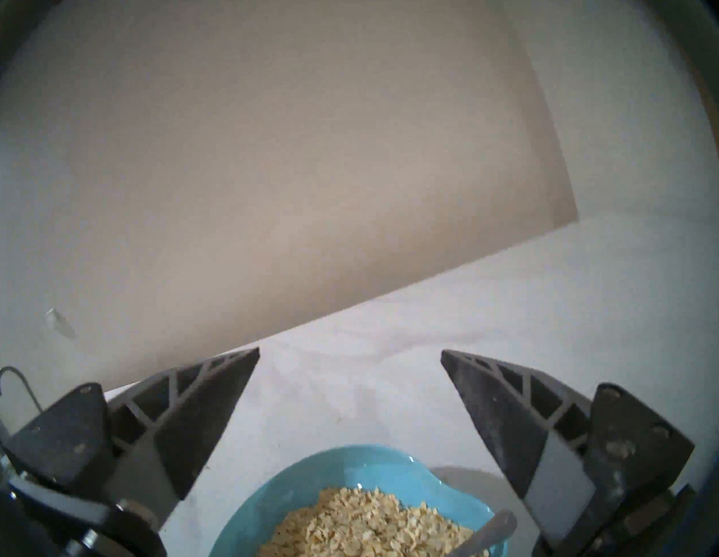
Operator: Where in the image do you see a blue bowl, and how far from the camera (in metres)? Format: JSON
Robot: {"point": [269, 498], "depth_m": 0.236}
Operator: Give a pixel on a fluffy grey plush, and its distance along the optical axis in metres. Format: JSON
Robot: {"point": null, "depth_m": null}
